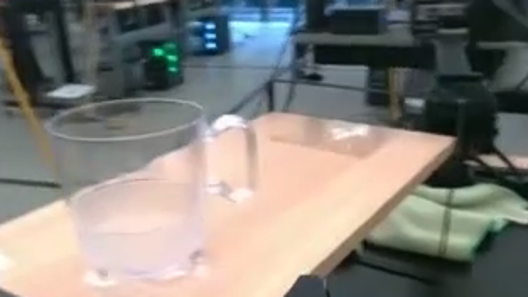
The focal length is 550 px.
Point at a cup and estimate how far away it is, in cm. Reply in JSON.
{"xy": [129, 142], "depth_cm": 23.3}
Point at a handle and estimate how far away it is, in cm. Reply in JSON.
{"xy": [226, 193], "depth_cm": 39.3}
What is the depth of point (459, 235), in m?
0.599
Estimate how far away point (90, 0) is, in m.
4.770
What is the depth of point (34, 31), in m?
4.740
